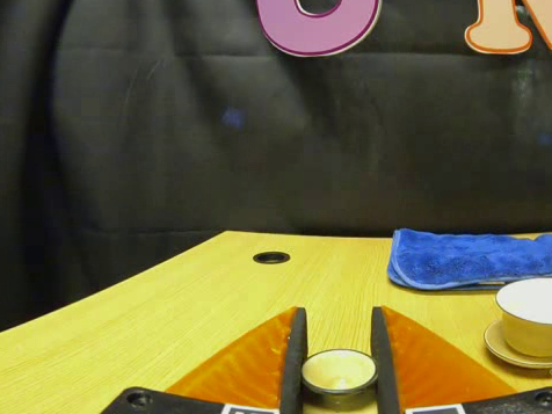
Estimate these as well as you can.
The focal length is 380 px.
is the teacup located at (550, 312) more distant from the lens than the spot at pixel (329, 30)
No.
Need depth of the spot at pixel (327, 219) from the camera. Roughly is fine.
0.65 m.
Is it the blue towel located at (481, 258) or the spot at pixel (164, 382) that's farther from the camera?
The blue towel located at (481, 258).
